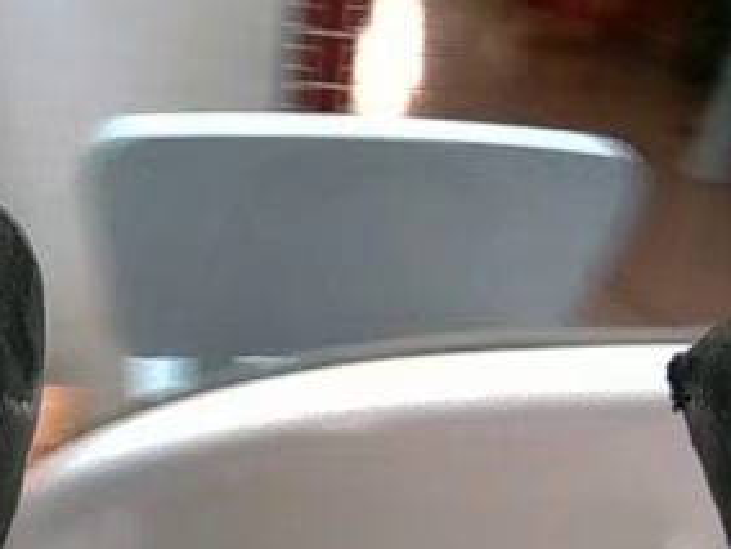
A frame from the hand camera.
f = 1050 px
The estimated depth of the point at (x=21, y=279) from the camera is 8.9 cm.
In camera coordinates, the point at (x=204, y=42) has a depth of 94.5 cm.
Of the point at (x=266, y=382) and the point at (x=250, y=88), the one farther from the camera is the point at (x=250, y=88).
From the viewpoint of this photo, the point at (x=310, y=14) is 93.6 cm away.
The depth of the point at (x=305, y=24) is 94.0 cm.
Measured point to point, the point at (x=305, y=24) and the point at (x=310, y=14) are 1.0 cm apart.
